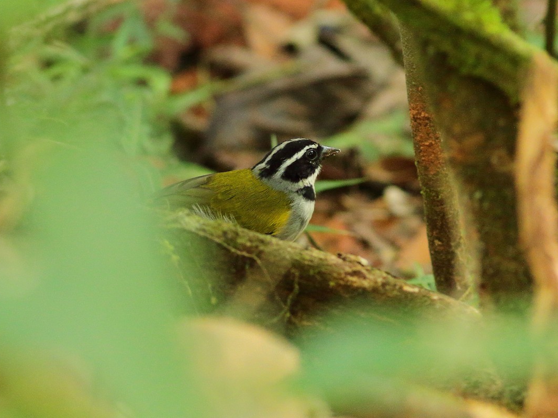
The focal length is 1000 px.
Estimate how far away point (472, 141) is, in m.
0.51
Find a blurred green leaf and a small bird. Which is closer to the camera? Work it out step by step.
Blurred green leaf: pixel (335, 184), depth ≈ 78.5 cm
Small bird: pixel (258, 191), depth ≈ 87.6 cm
Depths: 78.5 < 87.6
Closer: blurred green leaf
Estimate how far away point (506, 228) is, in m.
0.51
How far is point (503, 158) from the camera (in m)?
0.50
